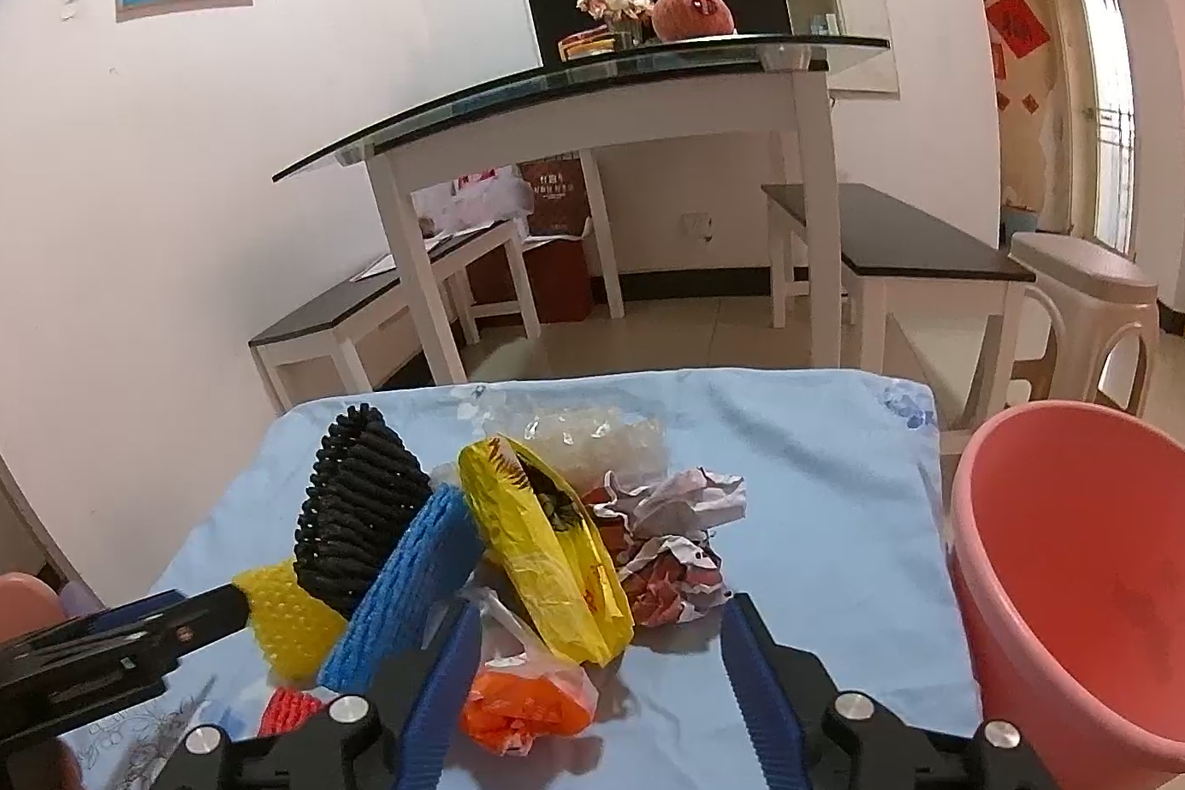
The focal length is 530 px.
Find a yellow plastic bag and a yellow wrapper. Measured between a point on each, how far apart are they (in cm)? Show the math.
Yellow plastic bag: pixel (538, 528), depth ≈ 18.2 cm
Yellow wrapper: pixel (296, 628), depth ≈ 20.5 cm
Difference across the image ≈ 12.9 cm
Depth difference = 20.5 − 18.2 = 2.3 cm
Straight-line distance = √(difference across the image² + depth difference²) = √(12.9² + 2.3²) = 13.1 cm
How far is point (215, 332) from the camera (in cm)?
90.2
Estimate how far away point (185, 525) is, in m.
0.855
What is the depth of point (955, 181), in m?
1.272
